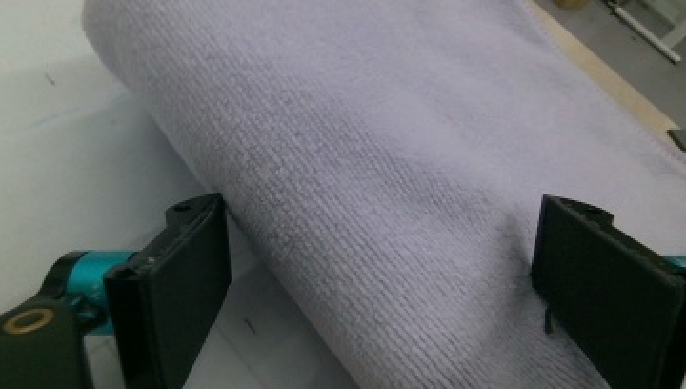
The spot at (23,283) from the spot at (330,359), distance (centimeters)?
7.1cm
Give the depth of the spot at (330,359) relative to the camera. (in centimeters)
10.4cm
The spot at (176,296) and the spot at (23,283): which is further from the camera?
The spot at (23,283)
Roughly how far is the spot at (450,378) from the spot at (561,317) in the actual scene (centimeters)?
2.8cm
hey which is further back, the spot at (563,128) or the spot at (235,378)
The spot at (563,128)
